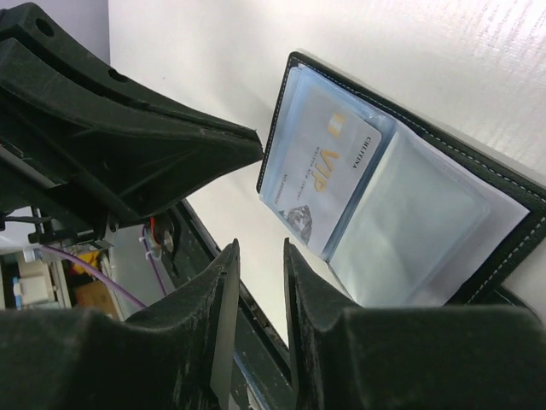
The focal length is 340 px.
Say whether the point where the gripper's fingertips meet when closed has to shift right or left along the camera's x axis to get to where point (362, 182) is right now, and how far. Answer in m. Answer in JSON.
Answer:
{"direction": "right", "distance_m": 0.050}

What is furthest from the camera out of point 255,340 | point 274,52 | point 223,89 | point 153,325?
point 255,340

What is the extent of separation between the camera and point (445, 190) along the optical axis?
13.1cm

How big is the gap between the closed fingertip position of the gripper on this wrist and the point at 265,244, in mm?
121

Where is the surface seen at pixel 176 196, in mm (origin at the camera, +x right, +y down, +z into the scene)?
(-57, -6, 192)

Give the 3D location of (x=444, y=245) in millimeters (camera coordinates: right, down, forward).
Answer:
(70, 16, 137)

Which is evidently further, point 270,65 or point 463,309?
point 270,65

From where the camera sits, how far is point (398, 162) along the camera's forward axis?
5.88 inches

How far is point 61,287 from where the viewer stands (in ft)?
7.402

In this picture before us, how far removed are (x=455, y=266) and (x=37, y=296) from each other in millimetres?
2677

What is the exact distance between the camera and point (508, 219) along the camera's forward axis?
0.120m

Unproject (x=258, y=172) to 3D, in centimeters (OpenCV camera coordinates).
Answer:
(-1.3, -2.7, 26.1)

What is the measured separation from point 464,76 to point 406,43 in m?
0.031

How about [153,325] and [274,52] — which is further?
[274,52]

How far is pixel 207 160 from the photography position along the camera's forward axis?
7.34 inches

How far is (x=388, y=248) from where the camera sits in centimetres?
16.0

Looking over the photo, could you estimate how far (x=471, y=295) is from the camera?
13.4 centimetres

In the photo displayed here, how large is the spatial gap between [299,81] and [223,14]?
11.9 cm

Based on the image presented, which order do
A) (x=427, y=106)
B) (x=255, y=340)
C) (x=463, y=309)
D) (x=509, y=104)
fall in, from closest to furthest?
(x=463, y=309)
(x=509, y=104)
(x=427, y=106)
(x=255, y=340)

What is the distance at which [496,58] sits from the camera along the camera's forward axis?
12.1cm

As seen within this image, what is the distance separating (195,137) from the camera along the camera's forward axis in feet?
0.554

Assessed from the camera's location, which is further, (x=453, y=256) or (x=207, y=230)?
(x=207, y=230)

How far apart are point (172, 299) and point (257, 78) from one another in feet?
0.637

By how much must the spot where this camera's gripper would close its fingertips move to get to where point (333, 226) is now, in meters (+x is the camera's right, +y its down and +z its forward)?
(0.039, -0.008, 0.042)

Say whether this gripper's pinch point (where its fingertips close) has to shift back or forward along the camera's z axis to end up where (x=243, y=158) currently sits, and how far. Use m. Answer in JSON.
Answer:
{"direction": "forward", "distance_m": 0.042}

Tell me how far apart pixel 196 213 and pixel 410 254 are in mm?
278

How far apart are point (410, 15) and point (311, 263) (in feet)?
0.495
